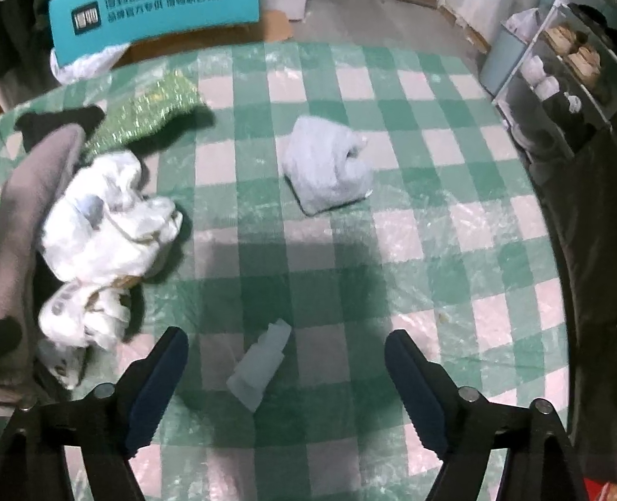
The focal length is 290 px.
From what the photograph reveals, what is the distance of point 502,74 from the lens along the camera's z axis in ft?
2.385

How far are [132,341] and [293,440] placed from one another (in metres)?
0.113

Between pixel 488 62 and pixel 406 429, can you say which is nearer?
pixel 406 429

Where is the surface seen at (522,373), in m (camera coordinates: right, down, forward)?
(0.155, 0.085, 0.154)

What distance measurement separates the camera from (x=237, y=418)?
0.140m

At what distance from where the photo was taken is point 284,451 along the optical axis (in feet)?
0.439

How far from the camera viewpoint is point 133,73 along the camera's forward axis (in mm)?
196

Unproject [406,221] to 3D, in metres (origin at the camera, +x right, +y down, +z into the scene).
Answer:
(0.067, -0.019, 0.191)

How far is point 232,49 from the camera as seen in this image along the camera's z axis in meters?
0.210

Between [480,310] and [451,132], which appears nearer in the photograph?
[480,310]

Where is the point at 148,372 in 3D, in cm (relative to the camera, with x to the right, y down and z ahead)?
(-4.7, 3.6, 7.2)

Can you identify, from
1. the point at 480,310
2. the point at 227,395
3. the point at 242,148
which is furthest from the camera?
the point at 242,148

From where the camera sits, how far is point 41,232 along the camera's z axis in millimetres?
117

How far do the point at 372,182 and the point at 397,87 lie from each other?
10.5 centimetres

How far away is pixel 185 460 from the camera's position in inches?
4.85

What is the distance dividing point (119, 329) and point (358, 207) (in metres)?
0.164

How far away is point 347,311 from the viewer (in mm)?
171

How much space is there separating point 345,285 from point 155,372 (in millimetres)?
124

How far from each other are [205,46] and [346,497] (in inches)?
22.56

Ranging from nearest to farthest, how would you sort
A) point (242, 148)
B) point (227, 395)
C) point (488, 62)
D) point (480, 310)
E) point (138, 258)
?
point (138, 258) < point (227, 395) < point (480, 310) < point (242, 148) < point (488, 62)

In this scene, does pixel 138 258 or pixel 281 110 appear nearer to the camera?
pixel 138 258

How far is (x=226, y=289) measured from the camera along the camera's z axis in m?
0.170

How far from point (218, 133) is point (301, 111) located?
6.6 cm
